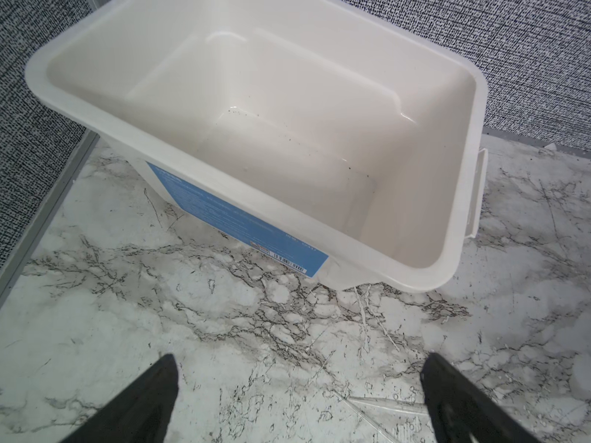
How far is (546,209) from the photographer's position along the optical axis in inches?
16.20

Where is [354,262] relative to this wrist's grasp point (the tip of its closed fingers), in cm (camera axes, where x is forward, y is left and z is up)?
(6.2, -3.7, 2.9)

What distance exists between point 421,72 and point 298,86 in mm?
149

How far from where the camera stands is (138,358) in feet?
0.87

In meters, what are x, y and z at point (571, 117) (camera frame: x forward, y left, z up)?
(0.461, -0.519, 0.183)

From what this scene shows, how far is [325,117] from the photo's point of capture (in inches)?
13.81

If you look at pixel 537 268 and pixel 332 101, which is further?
pixel 537 268

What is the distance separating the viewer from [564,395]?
0.30 meters

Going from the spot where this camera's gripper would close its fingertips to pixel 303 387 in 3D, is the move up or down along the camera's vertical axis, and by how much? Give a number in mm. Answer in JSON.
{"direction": "down", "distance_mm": 120}

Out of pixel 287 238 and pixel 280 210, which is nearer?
pixel 280 210

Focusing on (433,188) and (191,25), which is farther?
(191,25)

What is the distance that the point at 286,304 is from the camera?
30.3 cm

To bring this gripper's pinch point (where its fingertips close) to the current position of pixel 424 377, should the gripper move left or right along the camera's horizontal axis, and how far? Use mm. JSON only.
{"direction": "right", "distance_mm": 47}

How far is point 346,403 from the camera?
0.885 feet

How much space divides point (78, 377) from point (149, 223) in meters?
0.17

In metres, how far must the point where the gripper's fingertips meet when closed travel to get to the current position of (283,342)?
0.21

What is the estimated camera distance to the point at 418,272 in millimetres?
154

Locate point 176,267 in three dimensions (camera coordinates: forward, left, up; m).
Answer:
(0.305, 0.145, -0.053)

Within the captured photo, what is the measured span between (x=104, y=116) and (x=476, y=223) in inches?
11.22

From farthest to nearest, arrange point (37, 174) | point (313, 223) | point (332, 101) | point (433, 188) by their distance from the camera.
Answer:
point (37, 174), point (332, 101), point (433, 188), point (313, 223)

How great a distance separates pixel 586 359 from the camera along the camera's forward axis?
321mm

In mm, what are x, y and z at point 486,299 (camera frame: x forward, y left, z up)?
(337, -264, -101)

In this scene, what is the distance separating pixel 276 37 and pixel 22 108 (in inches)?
13.32

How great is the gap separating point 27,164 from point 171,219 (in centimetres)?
21.4

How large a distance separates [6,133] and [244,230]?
32.9 cm

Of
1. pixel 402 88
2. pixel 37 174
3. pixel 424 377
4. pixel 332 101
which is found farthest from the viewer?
pixel 37 174

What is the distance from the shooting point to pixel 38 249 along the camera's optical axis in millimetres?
294
